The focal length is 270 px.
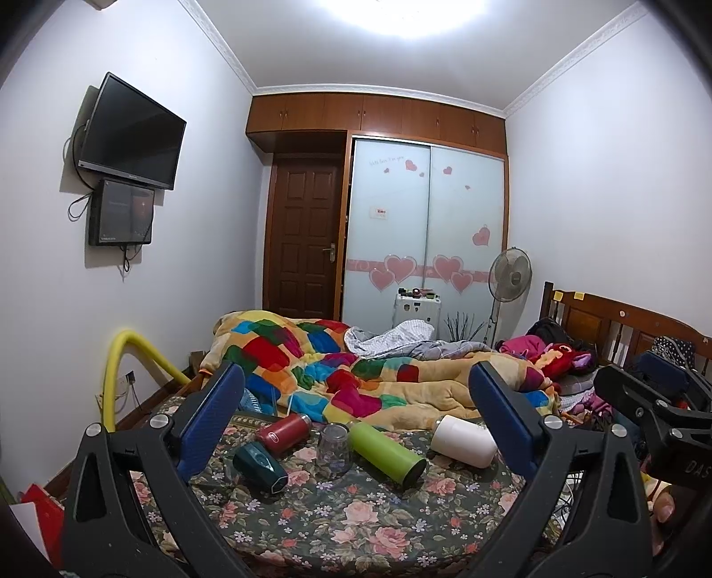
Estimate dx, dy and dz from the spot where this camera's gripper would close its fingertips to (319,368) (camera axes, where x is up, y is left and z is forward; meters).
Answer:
(-0.285, 0.146, 0.902)

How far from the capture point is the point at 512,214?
2.18m

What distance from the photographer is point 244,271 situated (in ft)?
8.77

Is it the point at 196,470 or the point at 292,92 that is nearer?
the point at 196,470

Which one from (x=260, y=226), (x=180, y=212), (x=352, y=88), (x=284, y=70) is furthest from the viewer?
(x=260, y=226)

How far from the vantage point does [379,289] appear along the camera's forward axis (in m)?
2.40

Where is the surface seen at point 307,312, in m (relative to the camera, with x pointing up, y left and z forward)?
(-0.293, 0.551, 3.025)

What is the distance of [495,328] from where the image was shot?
7.118 ft

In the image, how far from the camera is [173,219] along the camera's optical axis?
1.39 metres

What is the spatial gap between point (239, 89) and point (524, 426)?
2.75 metres

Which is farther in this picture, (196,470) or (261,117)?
(261,117)

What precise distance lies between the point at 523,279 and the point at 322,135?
218.1 centimetres

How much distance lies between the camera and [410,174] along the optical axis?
2259 mm

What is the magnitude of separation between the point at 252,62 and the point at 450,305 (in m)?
2.79

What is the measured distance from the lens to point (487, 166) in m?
2.21

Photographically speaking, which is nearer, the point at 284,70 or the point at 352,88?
the point at 284,70

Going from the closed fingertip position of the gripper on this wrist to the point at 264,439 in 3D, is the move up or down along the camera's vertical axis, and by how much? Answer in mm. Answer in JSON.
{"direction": "down", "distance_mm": 253}

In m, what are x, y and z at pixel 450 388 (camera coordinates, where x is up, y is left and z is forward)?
(-0.343, -0.314, 0.841)

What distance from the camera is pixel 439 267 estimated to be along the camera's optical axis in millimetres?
2352

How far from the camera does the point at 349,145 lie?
220.8 centimetres

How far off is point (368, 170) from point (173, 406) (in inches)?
88.69

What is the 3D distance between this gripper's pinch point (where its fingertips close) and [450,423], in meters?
0.45

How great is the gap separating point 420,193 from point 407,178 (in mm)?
175

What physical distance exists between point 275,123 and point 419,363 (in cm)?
240.8

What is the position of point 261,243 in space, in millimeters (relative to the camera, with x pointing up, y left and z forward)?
(491, 1080, 2958)

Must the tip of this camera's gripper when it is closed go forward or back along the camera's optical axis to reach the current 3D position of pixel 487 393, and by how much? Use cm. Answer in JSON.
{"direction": "back", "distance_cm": 3.5}

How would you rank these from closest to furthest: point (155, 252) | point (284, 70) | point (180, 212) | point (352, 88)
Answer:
point (155, 252)
point (180, 212)
point (284, 70)
point (352, 88)
